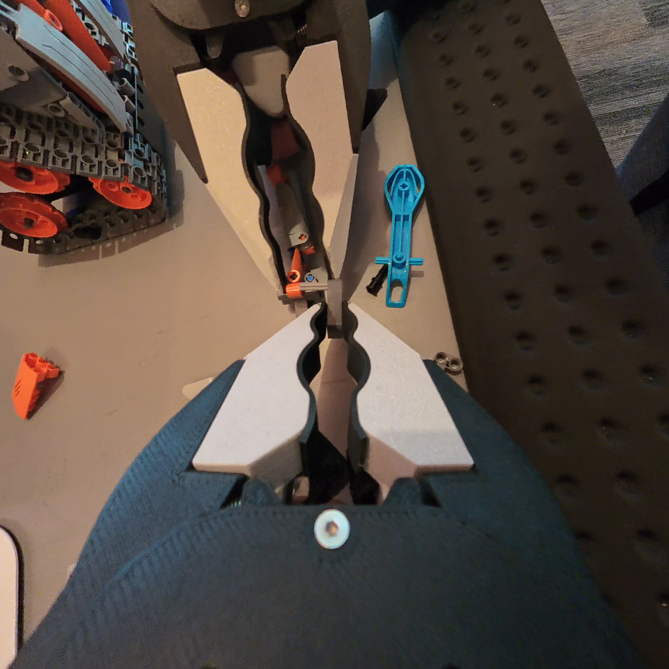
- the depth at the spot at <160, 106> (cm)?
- about 12.0 cm
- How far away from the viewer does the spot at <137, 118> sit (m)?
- about 0.196 m
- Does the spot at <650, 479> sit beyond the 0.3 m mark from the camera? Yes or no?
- no
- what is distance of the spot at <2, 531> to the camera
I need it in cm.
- about 17.6 cm
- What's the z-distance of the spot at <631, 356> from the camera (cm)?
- about 13.0 cm
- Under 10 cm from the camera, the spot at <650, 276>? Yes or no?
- no
